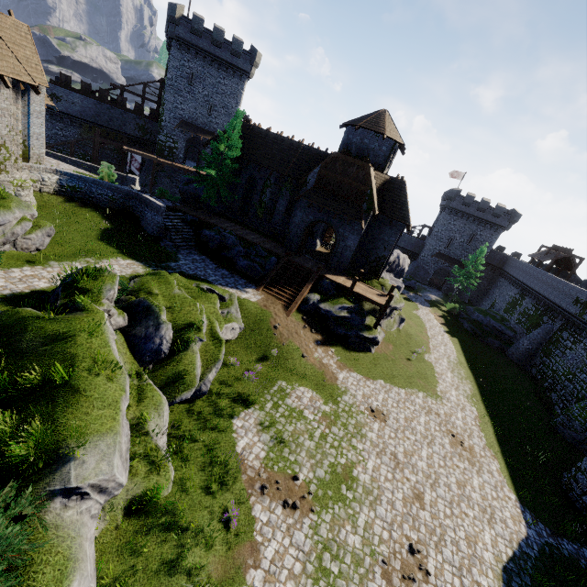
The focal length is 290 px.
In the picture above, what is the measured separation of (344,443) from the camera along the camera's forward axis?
1455 centimetres

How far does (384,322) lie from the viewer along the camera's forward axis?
27.2 meters

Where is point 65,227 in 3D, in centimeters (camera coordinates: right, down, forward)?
(-1575, -459, 2028)

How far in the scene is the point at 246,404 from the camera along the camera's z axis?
580 inches

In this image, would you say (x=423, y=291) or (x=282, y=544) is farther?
(x=423, y=291)

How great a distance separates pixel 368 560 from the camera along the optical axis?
10.3 m

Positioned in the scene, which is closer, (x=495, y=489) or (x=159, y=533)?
(x=159, y=533)

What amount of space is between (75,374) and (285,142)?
2745 cm

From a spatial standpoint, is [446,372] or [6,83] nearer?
[6,83]

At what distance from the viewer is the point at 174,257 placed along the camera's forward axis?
22.1 m

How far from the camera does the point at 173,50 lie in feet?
121

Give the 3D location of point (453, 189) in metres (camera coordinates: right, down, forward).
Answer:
(27.76, -18.06, 50.91)

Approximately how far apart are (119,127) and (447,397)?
49.9 m

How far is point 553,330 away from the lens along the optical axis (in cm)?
3272

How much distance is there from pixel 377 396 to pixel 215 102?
4339cm

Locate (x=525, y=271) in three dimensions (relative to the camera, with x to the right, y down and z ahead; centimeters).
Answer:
(3511, -341, 4450)

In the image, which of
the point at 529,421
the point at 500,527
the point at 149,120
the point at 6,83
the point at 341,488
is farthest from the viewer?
the point at 149,120

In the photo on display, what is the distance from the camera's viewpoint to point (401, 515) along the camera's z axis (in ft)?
40.1

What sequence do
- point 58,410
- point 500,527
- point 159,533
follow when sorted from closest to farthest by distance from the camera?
point 58,410, point 159,533, point 500,527

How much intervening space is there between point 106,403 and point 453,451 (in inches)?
698

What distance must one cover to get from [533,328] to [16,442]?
46816 millimetres

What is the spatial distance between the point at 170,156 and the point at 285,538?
46.4 m

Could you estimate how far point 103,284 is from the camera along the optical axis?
1266cm
